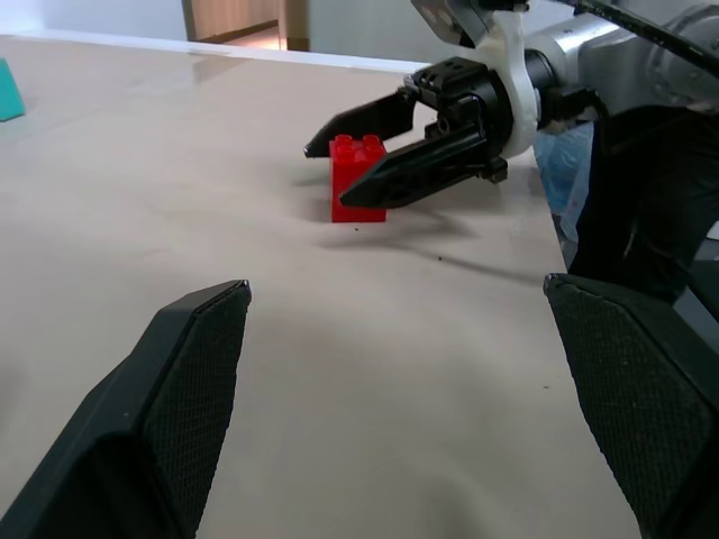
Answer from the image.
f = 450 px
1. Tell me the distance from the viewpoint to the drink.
The camera can't see the drink from here.
2. dist the red cube located at (x=347, y=166) to the spot at pixel (x=371, y=368)?
Best guess: 10.6 centimeters.
